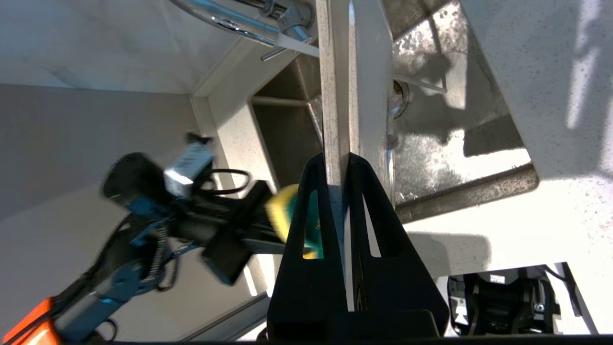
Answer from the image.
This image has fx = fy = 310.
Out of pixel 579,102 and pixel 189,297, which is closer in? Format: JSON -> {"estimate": "pixel 579,102"}
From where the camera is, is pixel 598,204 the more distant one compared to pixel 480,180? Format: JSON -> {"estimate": false}
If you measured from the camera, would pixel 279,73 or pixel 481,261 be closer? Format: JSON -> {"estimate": "pixel 481,261"}
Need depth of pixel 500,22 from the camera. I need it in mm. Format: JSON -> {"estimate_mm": 410}
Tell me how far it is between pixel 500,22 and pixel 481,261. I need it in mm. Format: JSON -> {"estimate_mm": 337}
